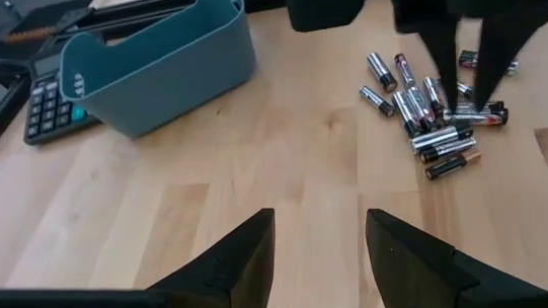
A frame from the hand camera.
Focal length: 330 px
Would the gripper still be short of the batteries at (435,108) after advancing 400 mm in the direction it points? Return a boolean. false
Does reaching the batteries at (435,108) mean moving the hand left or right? Right!
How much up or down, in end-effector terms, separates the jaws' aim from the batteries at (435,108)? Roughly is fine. Go 5 mm up.
